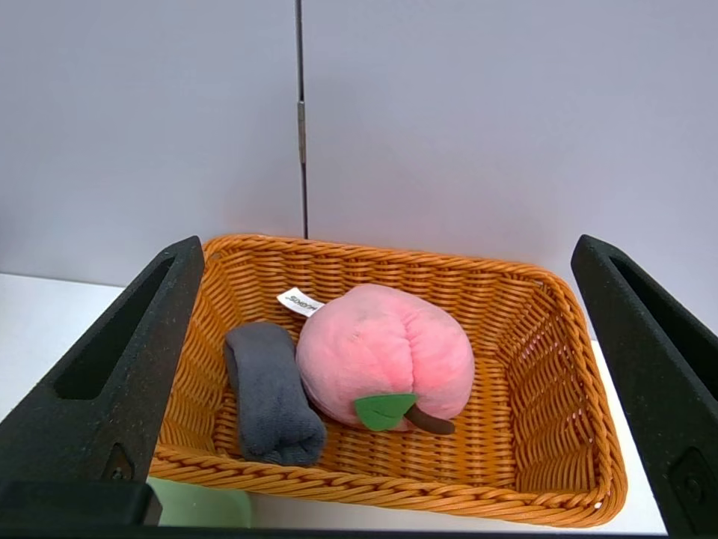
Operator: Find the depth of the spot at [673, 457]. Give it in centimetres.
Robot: Roughly 8.4 centimetres.
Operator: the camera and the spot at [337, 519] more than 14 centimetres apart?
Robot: Yes.
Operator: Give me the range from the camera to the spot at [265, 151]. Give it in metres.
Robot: Estimated at 0.348 metres.
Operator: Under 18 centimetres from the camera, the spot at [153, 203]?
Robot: No.
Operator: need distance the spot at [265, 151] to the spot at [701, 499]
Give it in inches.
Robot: Approximately 12.6 inches.
